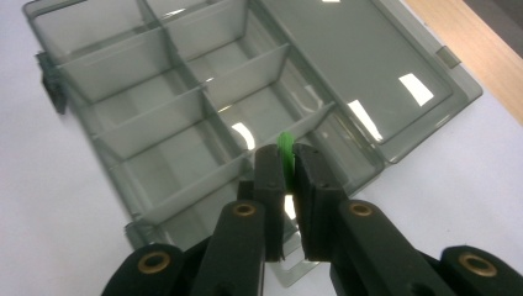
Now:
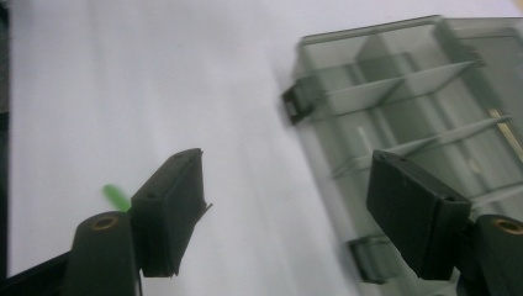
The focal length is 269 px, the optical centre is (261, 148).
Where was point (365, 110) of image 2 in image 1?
[162, 74]
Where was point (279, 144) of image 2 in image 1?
[55, 138]
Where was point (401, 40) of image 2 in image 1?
out of view
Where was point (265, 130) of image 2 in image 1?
[36, 125]
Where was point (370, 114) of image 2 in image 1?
[166, 77]
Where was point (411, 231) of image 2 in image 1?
on the gripper
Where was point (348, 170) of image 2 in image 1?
[102, 150]
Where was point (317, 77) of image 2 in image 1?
[50, 51]
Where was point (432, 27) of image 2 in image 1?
out of view
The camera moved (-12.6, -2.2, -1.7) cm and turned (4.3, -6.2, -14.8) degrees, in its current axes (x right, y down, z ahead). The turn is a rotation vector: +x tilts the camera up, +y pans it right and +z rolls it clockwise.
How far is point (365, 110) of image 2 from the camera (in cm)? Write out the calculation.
Same point in image 1: (162, 74)
Lens distortion: small
With the camera's turn undone = (162, 74) rotated by (-4.3, 6.2, 14.8) degrees = (214, 79)
Parallax in x = 214 - 365 = -151 px
Pixels from centre = 214 - 261 = -47 px
Depth = (focal length * move right - pixels from centre * move ahead) / parallax = (269 * (-12.6) - (-47) * (-1.7)) / (-151) = (-3389.4 - 79.9) / (-151) = -3469.3 / (-151) = 23.0 cm
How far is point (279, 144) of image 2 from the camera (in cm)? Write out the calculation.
Same point in image 1: (55, 138)
Lens distortion: small
With the camera's turn undone = (55, 138) rotated by (-4.3, 6.2, 14.8) degrees = (105, 113)
Parallax in x = 105 - 279 = -174 px
Pixels from centre = 105 - 261 = -156 px
Depth = (focal length * move right - pixels from centre * move ahead) / parallax = (269 * (-12.6) - (-156) * (-1.7)) / (-174) = (-3389.4 - 265.2) / (-174) = -3654.6 / (-174) = 21.0 cm
